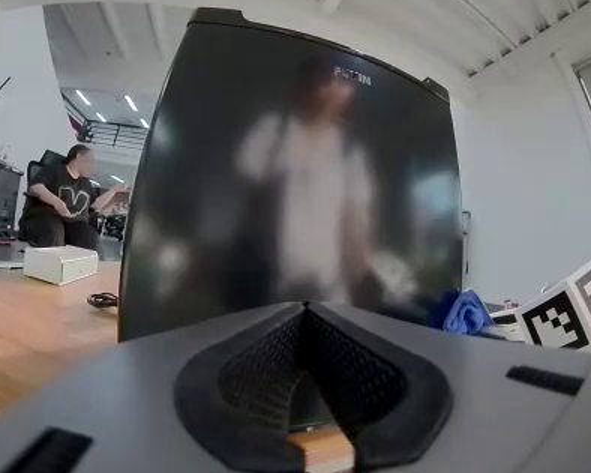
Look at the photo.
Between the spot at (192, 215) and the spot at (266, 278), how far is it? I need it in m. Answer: Approx. 0.086 m.
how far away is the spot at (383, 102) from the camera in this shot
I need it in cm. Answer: Approx. 23.8 cm.
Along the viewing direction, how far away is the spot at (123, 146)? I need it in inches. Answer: Approx. 200.5 in.
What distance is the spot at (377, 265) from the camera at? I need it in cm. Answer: Approx. 23.7 cm.
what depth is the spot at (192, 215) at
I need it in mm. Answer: Approx. 190 mm.
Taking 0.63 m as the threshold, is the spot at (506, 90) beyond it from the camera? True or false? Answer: True.
